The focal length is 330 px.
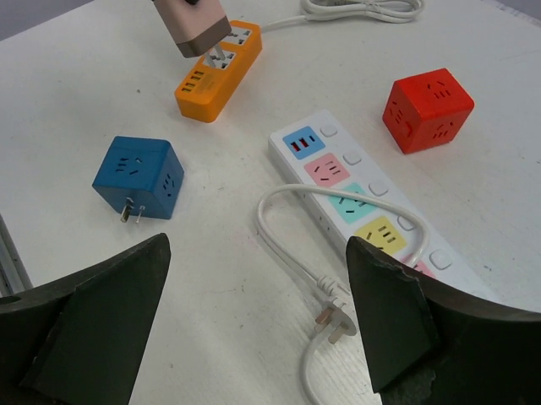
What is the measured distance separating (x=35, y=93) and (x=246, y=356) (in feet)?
1.478

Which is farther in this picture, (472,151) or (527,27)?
(527,27)

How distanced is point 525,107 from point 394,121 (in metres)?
0.171

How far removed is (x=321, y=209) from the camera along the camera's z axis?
1.016 ft

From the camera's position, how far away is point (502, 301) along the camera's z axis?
11.36 inches

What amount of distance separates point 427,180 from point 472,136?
0.088 m

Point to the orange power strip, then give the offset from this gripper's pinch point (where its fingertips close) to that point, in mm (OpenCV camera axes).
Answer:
[218, 71], offset (-58, -185, 257)

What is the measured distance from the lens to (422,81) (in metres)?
0.340

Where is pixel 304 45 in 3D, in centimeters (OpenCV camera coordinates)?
(4.8, -23.0, 46.7)

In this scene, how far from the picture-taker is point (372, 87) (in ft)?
1.382

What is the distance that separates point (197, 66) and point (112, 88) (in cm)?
12.9

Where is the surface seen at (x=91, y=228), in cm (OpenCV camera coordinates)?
(-18.8, 2.2, 34.5)

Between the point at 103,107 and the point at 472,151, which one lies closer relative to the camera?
the point at 472,151

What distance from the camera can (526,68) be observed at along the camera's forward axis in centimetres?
42.3

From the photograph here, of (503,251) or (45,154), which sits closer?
(503,251)

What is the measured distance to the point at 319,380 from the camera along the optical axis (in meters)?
0.267

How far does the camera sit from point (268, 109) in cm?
41.2

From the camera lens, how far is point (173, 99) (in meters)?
0.429
